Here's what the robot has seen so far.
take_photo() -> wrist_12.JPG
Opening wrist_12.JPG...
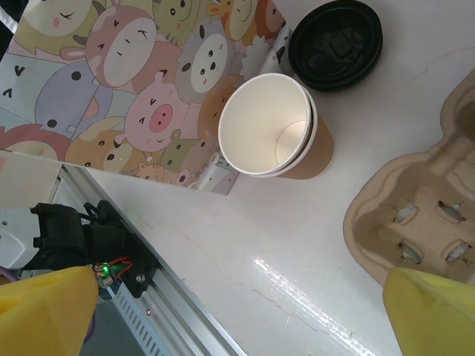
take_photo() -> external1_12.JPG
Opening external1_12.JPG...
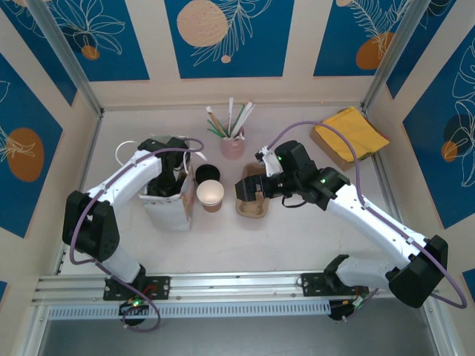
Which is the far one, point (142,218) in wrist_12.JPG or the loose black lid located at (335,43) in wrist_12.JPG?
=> When point (142,218) in wrist_12.JPG and the loose black lid located at (335,43) in wrist_12.JPG are compared by camera distance, the farther is point (142,218) in wrist_12.JPG.
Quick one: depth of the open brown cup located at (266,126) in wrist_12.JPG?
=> Along the camera's viewing axis, the open brown cup located at (266,126) in wrist_12.JPG is 30.8 centimeters out.
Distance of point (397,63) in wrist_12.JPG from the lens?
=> The depth at point (397,63) in wrist_12.JPG is 28.7 centimeters.
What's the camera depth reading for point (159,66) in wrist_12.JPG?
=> The range from the camera to point (159,66) in wrist_12.JPG is 21.8 centimeters.
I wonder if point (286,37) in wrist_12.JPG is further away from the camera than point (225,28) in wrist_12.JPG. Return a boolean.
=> True
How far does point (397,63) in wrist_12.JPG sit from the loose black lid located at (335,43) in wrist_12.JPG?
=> The estimated distance from point (397,63) in wrist_12.JPG to the loose black lid located at (335,43) in wrist_12.JPG is 6.5 centimeters.
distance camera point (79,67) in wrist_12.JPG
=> The image puts point (79,67) in wrist_12.JPG at a depth of 18.0 centimeters.
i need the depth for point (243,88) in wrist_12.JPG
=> Point (243,88) in wrist_12.JPG lies at roughly 25.9 centimeters from the camera.
